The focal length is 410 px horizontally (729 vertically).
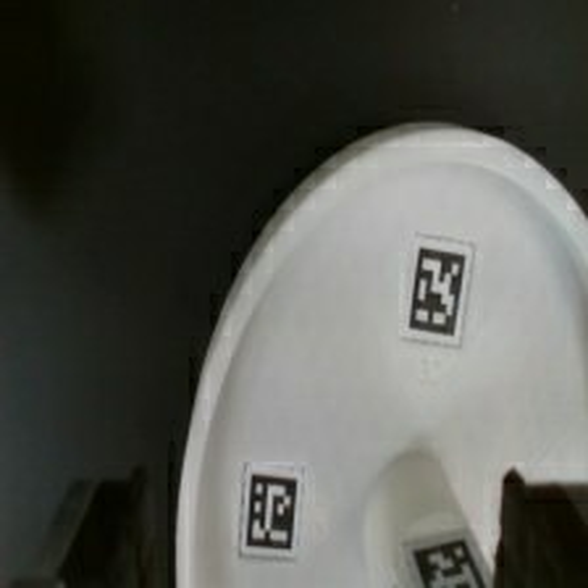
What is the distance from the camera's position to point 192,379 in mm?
170

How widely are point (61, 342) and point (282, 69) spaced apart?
0.104 meters

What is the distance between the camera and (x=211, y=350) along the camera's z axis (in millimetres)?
156

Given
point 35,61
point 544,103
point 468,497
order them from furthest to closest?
point 468,497 → point 544,103 → point 35,61

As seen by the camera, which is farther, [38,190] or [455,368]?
[455,368]

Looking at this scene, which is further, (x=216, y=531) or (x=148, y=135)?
(x=216, y=531)

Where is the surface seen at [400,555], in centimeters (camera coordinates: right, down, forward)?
(3.9, 5.7, 15.8)

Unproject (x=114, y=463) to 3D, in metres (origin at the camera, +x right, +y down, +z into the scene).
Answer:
(-0.076, 0.041, 0.173)

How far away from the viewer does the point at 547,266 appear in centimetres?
17.6

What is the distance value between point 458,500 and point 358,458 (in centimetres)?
4.9

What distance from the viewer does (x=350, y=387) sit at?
0.175 metres

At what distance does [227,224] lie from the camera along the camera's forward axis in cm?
16.2

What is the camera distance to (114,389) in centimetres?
16.7

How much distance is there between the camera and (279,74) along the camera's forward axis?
15.5 centimetres

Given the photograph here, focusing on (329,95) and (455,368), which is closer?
(329,95)

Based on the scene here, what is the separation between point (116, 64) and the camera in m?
0.148

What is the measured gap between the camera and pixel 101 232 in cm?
15.7

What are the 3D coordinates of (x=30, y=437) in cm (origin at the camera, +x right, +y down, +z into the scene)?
(-10.7, 3.3, 16.7)

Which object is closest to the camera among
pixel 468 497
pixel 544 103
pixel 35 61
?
pixel 35 61

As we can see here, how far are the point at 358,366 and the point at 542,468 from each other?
94 mm

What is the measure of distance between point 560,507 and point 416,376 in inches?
4.23

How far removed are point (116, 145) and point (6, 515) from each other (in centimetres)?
10.0

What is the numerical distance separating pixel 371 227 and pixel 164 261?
0.268 feet
